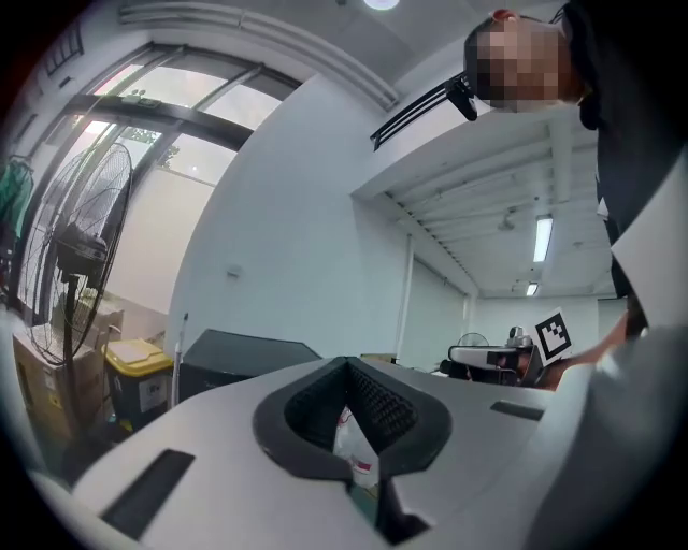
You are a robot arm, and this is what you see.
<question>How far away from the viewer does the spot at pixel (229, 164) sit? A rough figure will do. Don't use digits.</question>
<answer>one hundred three centimetres</answer>
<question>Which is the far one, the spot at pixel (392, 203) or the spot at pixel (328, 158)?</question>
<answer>the spot at pixel (392, 203)</answer>
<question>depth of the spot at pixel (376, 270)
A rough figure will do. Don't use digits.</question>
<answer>one hundred ninety-five centimetres</answer>
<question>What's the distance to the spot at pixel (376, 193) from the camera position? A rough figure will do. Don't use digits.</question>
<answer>one hundred sixty-nine centimetres</answer>
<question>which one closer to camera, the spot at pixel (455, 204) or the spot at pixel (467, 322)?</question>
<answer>the spot at pixel (455, 204)</answer>
